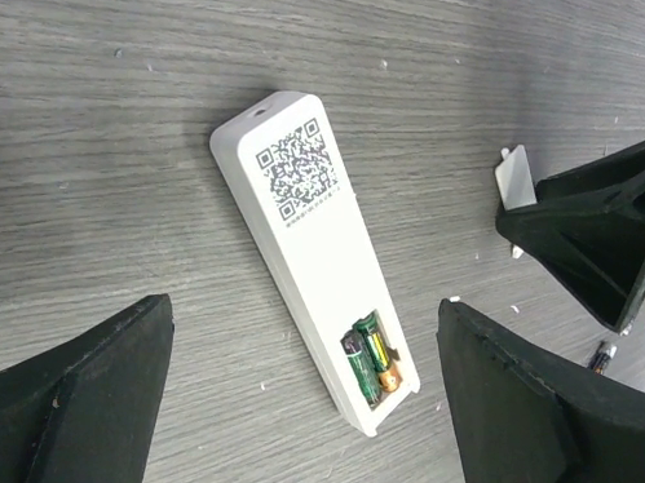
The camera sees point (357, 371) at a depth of 0.230 meters.
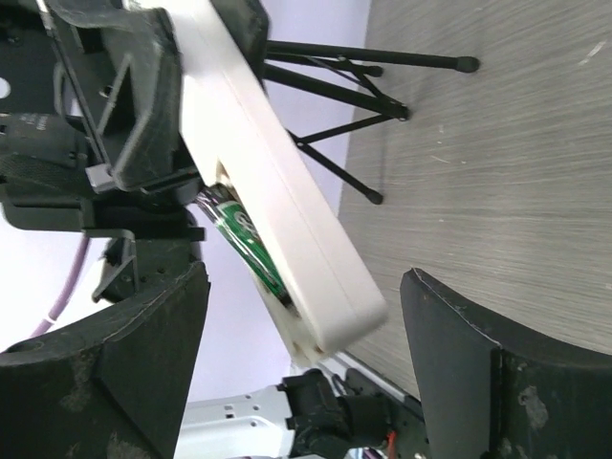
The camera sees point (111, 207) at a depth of 0.280 meters.
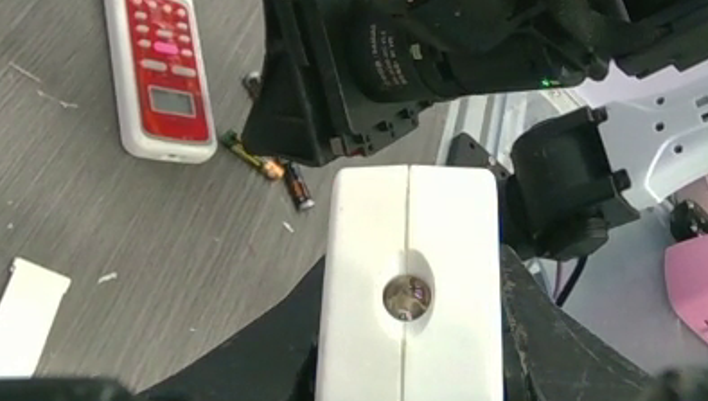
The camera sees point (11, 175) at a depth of 0.389 meters.
